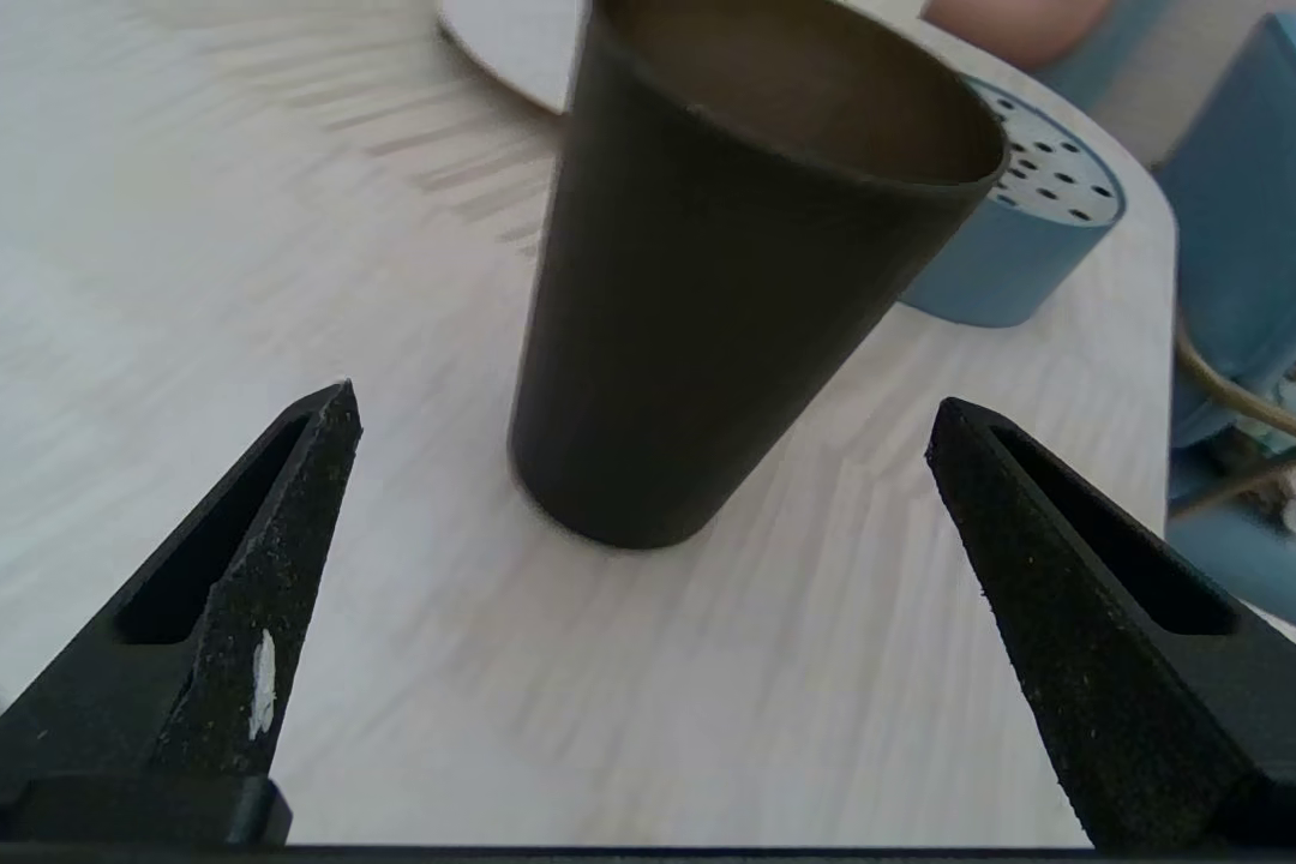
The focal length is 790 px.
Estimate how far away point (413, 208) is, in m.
0.283
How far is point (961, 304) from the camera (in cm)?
31.4
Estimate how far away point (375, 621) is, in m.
0.178
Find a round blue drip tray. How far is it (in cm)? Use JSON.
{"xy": [1030, 227], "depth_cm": 28.8}
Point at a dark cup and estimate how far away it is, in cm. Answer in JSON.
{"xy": [730, 265], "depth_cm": 13.4}
